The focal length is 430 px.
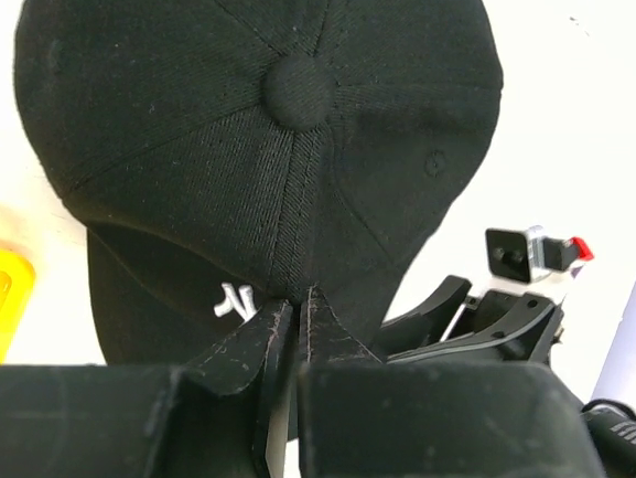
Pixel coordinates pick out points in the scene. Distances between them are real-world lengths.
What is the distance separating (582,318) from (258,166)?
62.0cm

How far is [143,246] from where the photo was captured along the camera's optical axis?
15.6 centimetres

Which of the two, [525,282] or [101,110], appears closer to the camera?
[101,110]

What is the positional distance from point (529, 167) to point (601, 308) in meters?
0.255

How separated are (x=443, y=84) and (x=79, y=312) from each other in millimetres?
330

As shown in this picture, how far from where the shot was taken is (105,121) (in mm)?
134

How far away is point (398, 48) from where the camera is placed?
0.149 m

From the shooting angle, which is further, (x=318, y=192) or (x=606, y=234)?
(x=606, y=234)

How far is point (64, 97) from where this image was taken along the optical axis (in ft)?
0.448

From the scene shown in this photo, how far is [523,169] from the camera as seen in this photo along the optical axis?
51.6 centimetres

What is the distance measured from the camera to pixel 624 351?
25.47 inches

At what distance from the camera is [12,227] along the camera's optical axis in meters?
0.326

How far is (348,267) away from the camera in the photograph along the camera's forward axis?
0.529 ft

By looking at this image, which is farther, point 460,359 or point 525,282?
point 525,282

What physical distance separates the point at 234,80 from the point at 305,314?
7.2 cm

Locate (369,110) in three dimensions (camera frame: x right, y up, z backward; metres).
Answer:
(0.018, 0.043, -0.147)

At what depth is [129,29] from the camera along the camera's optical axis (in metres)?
0.131

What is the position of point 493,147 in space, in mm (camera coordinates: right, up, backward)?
(199, 104, -492)

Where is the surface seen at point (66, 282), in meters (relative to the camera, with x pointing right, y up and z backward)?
(-0.203, -0.035, -0.345)

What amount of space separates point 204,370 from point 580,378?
2.277 feet

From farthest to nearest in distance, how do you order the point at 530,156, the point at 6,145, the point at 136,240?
the point at 530,156 > the point at 6,145 > the point at 136,240

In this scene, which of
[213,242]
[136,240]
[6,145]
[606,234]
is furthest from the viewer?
[606,234]

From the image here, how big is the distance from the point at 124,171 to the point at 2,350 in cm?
24.1
